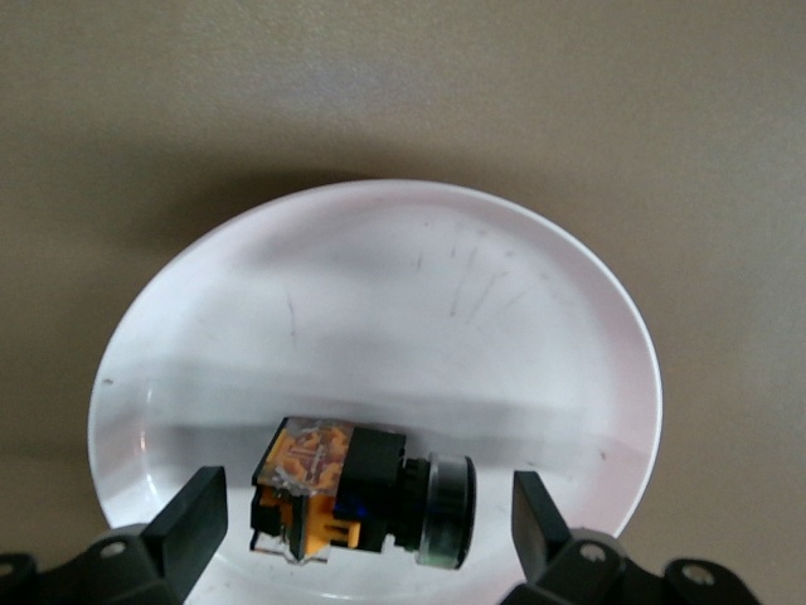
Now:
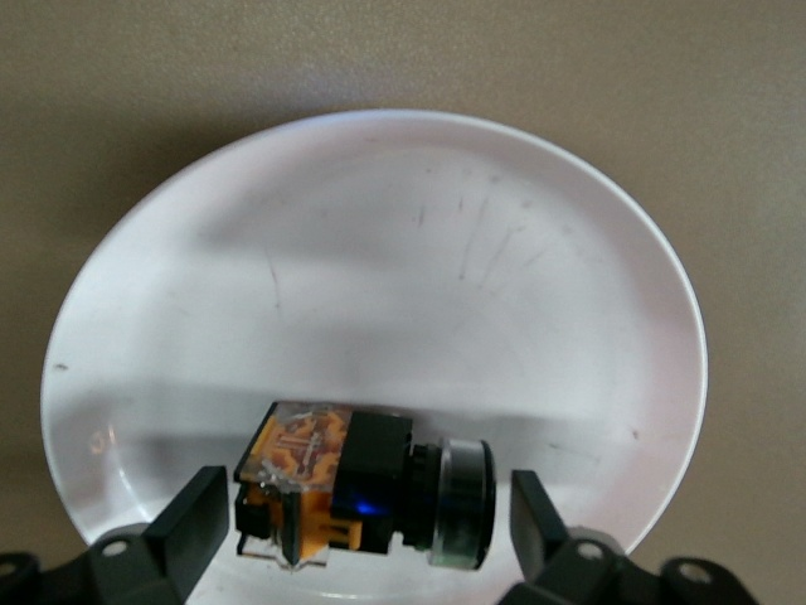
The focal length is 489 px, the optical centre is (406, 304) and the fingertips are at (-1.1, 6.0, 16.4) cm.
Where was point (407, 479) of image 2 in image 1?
[400, 487]
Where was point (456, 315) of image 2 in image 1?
[447, 346]
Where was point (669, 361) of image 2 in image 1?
[631, 393]
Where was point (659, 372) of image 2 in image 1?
[622, 402]
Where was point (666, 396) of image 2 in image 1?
[629, 423]
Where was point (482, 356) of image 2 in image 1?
[469, 381]
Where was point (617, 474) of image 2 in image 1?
[587, 490]
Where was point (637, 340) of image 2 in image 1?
[604, 374]
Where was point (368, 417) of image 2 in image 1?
[367, 433]
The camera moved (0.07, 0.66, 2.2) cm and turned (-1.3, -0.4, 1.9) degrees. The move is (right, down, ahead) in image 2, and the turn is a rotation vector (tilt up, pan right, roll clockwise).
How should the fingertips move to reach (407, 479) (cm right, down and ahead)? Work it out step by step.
Same point in image 1: (400, 487)
Lens distortion: small
Corrected for the turn = (400, 487) rotated by (1.3, 0.4, -1.9) degrees = (409, 474)
Shift in y = 474 - 479 = -5 px, too small to triangulate
Depth: about 12.9 cm
Right of the camera = (x - centre x) * depth / focal length = (407 - 406) * 12.9 / 489 = 0.0 cm
Down from the camera = (y - centre y) * depth / focal length = (479 - 304) * 12.9 / 489 = 4.6 cm
Offset = (right, down, depth) - fingertips = (0.0, 4.6, 12.9) - (-1.1, 6.0, 16.4) = (1.1, -1.4, -3.5) cm
Between the fingers? maybe
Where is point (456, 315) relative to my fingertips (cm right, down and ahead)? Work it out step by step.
Same point in image 1: (447, 346)
Lens distortion: small
Corrected for the turn = (447, 346) rotated by (1.3, 0.4, -1.9) degrees = (452, 333)
Shift in y = 333 - 315 = 18 px
Pixels from centre = 333 - 304 = 29 px
Depth = (focal length * move down - pixels from centre * move ahead) / shift = (489 * 0.66 - 29 * 2.2) / 18 = (322.74 - 63.8) / 18 = 258.94 / 18 = 14.4 cm
Right of the camera = (x - centre x) * depth / focal length = (456 - 406) * 14.4 / 489 = 1.5 cm
Down from the camera = (y - centre y) * depth / focal length = (315 - 304) * 14.4 / 489 = 0.3 cm
Offset = (right, down, depth) - fingertips = (1.5, 0.3, 14.4) - (-1.1, 6.0, 16.4) = (2.6, -5.7, -2.0) cm
Between the fingers? no
